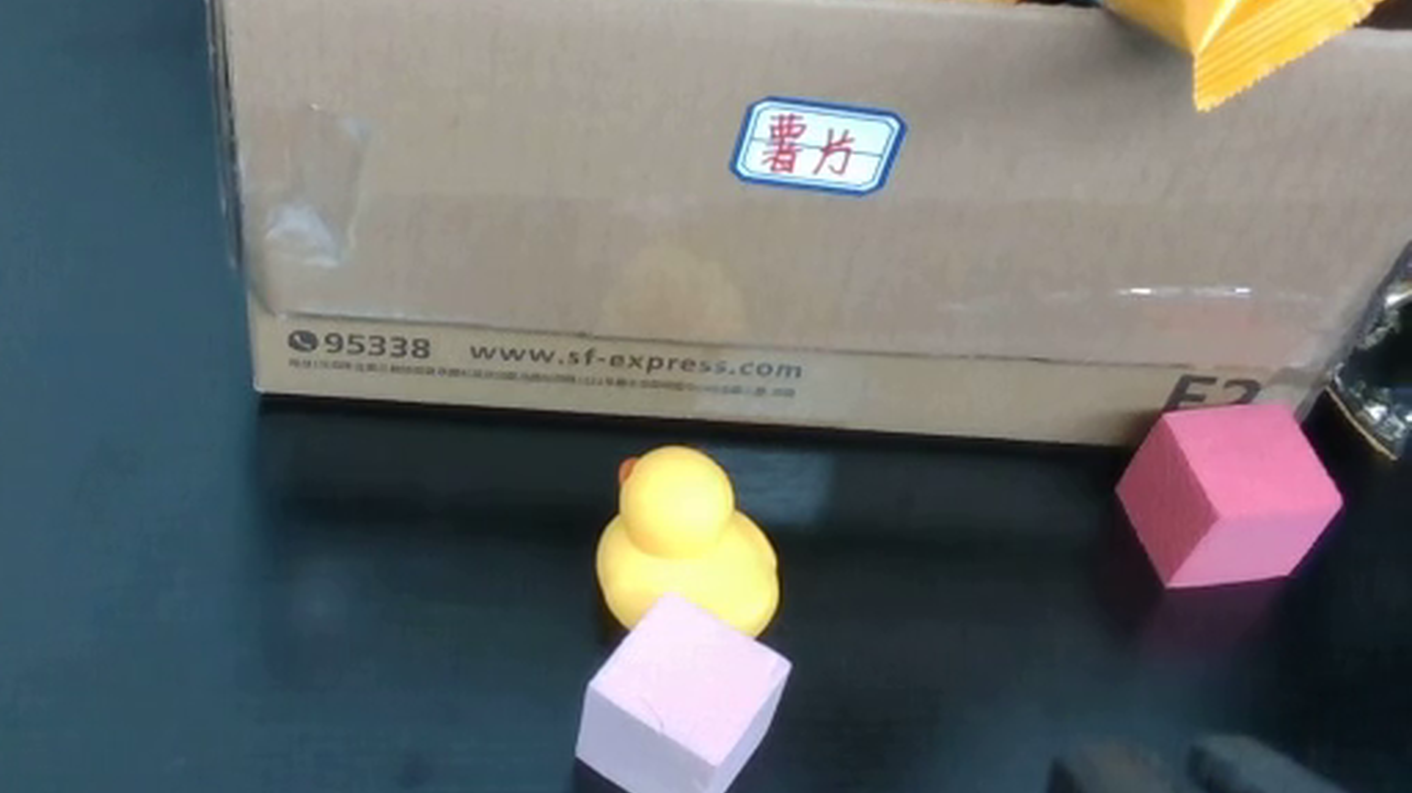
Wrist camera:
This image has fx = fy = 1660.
Is the lilac cube at (675, 717) less than 0.091 m wide? Answer: yes
What camera-frame translation would place the pink-red cube at (1226, 491) exactly where the lilac cube at (675, 717) is (left/right, up/down, forward/back)? (in m) Answer: 0.154 to the left / 0.052 down / 0.058 back
For a robot that picked up the yellow rubber duck, which way would it carry it to reach the pink-red cube at (1226, 491), left or right in the frame? Answer: right
For moving the yellow rubber duck to the lilac cube at (675, 717), state the direction in the image: up or down. Answer: down
